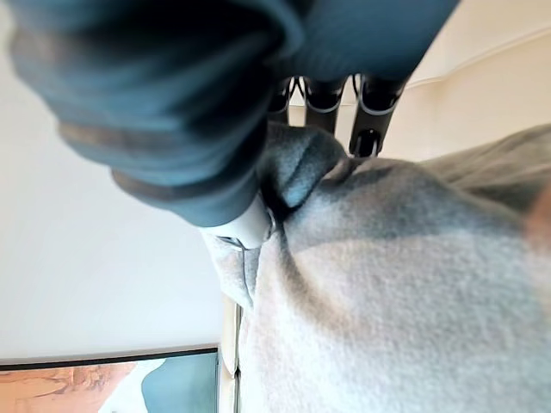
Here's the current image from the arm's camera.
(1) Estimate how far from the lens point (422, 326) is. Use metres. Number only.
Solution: 0.073
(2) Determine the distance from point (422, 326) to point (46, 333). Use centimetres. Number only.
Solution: 117.8
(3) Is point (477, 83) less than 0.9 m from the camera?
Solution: Yes.
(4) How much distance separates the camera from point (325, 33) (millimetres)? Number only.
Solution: 60
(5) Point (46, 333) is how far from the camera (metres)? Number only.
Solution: 0.894
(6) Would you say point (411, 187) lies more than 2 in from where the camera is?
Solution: Yes.
